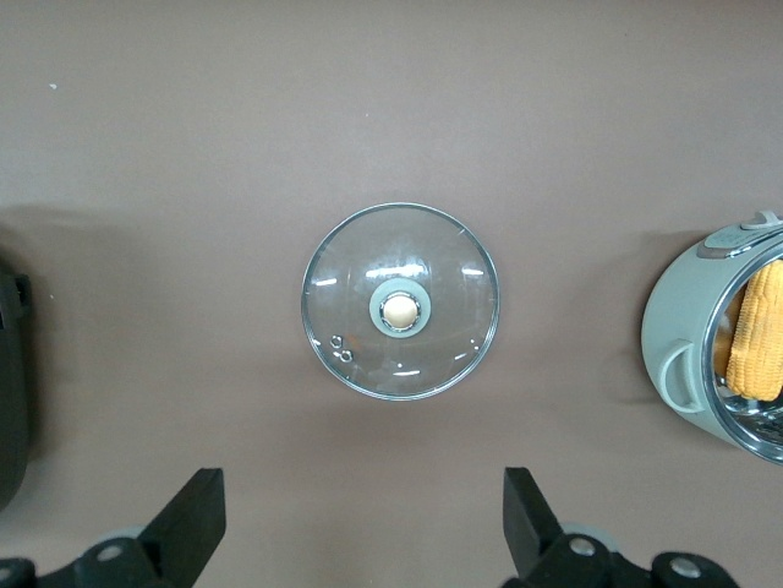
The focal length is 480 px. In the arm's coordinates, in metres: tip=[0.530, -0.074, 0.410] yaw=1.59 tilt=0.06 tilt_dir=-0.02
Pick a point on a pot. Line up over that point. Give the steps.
Pot: pixel (679, 332)
Spot straight below the gripper: (387, 304)
Offset right in the picture ≈ 0.303 m
Offset up in the picture ≈ -0.025 m
Picture right, in the arm's axes = (cos(yaw), sin(yaw)) = (cos(1.59), sin(1.59)) = (-0.019, 1.000)
Picture up, in the arm's axes = (-sin(yaw), cos(yaw)) = (-1.000, -0.019)
Move = offset right × picture right + offset up × picture up = 0.303 × (-0.019, 1.000) + (-0.025) × (-1.000, -0.019) = (0.019, 0.303) m
New position = tip + move = (0.530, -0.074) + (0.019, 0.303) = (0.549, 0.229) m
Distance to move = √(0.019² + 0.303²) = 0.304 m
Already lined up (within 0.02 m)? 0.304 ≥ 0.02, so no
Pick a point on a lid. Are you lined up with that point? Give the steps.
Lid: pixel (356, 295)
Spot straight below the gripper: (387, 304)
Offset right in the picture ≈ -0.038 m
Offset up in the picture ≈ 0.007 m
Picture right, in the arm's axes = (cos(yaw), sin(yaw)) = (cos(1.59), sin(1.59)) = (-0.019, 1.000)
Picture up, in the arm's axes = (-sin(yaw), cos(yaw)) = (-1.000, -0.019)
Move = offset right × picture right + offset up × picture up = -0.038 × (-0.019, 1.000) + 0.007 × (-1.000, -0.019) = (-0.006, -0.038) m
New position = tip + move = (0.530, -0.074) + (-0.006, -0.038) = (0.524, -0.112) m
Distance to move = √((-0.006)² + (-0.038)²) = 0.038 m
Lined up (within 0.02 m)? 0.038 ≥ 0.02, so no
